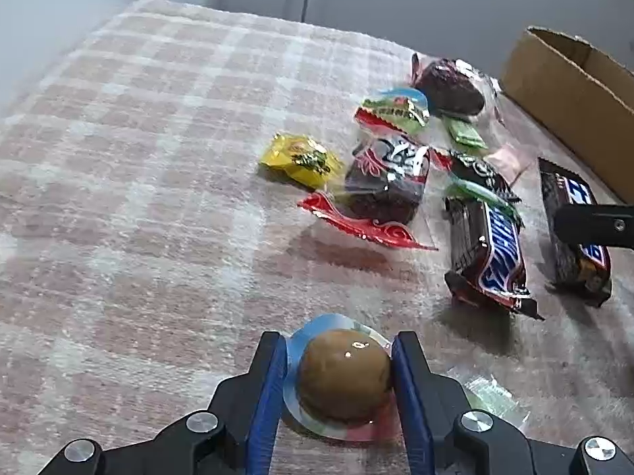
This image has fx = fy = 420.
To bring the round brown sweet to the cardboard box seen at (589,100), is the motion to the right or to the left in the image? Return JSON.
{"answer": "right"}
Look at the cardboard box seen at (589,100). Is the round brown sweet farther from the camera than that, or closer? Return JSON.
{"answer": "closer"}
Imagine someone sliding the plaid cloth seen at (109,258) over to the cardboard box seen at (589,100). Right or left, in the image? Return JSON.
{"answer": "right"}
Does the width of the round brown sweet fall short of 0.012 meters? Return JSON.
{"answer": false}
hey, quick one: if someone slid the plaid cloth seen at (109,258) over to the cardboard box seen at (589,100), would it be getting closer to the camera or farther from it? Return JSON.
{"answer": "farther"}
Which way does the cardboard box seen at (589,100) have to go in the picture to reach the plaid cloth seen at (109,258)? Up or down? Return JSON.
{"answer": "down"}
